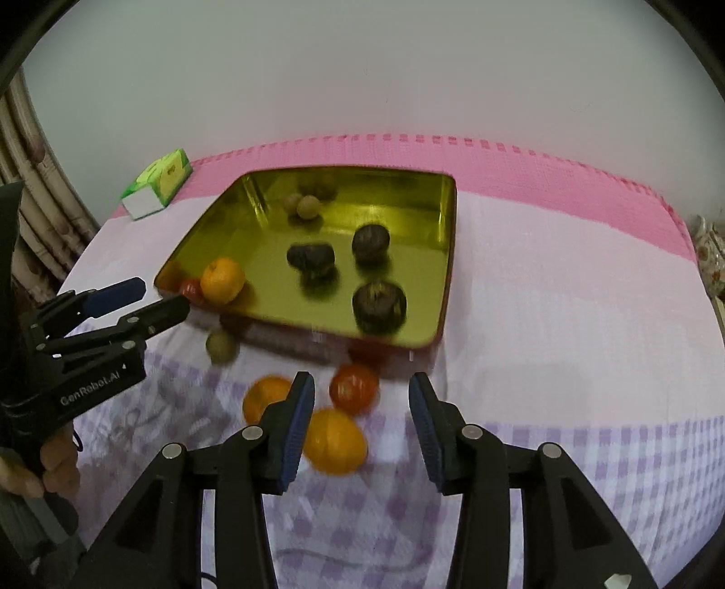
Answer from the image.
**Say the depth of the point at x=264, y=278. Measure in millimeters. Roughly is fine.**
The camera is 246 mm from the point at x=264, y=278.

**Compare the depth of the point at x=421, y=539 and the point at x=168, y=160; which is closer to the camera?**
The point at x=421, y=539 is the nearer one.

**Let me know the depth of the point at x=221, y=428. Measure in millimeters. Roughly is fine.**
Roughly 172 mm.

**Find the depth of the point at x=330, y=223. Measure in millimeters. Roughly is fine.**
It's about 277 mm away.

**What is the depth value of the point at x=162, y=225 in millimeters? Roughly is fine.**
346 mm from the camera.

**What distance is the point at x=225, y=252 from the camera at in millimeters? Roughly is fine.**
It's 276 mm away.

